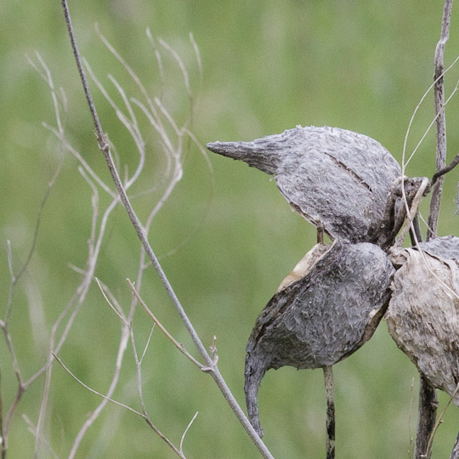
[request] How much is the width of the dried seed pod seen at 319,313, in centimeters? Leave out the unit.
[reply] 4.0
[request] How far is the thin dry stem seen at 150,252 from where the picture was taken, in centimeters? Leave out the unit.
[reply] 46.3
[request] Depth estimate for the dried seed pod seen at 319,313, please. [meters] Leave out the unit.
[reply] 0.477
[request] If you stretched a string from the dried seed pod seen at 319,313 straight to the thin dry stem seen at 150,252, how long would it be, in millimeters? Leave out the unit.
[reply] 73
